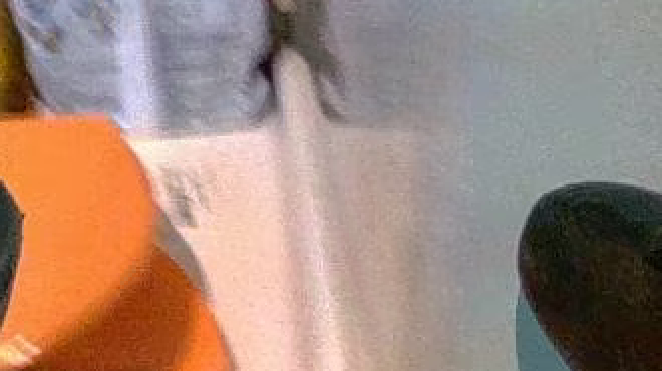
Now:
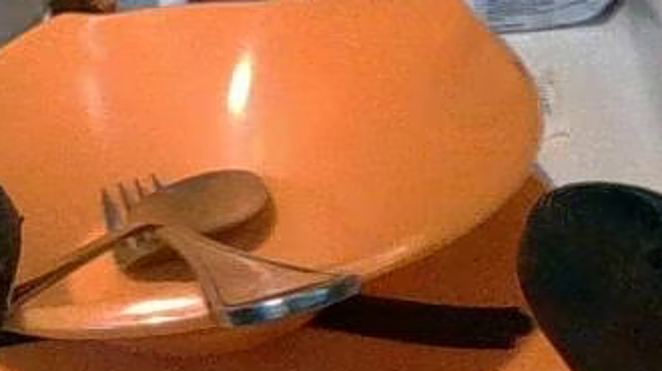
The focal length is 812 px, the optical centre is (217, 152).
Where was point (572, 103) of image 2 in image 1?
[220, 198]
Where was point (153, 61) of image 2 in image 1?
out of view
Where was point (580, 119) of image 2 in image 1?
[227, 212]
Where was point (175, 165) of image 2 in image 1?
out of view
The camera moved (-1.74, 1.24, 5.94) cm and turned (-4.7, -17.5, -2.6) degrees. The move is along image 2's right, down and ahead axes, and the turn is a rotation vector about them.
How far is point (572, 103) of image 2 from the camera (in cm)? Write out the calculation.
Same point in image 1: (220, 198)
Lens distortion: small
Corrected for the turn = (220, 198) rotated by (4.7, 17.5, 2.6) degrees = (476, 137)
Disparity in x = 476 − 572 = -96 px
Pixels from centre = 476 − 217 = 259 px
Depth = (focal length × move right − pixels from centre × move ahead) / disparity = (812 × (-1.74) − 259 × 5.94) / (-96) = (-1412.88 − 1538.46) / (-96) = -2951.34 / (-96) = 30.7 cm
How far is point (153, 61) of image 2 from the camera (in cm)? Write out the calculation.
Same point in image 1: out of view, so can't triangulate
Estimated depth ≈ 28.9 cm
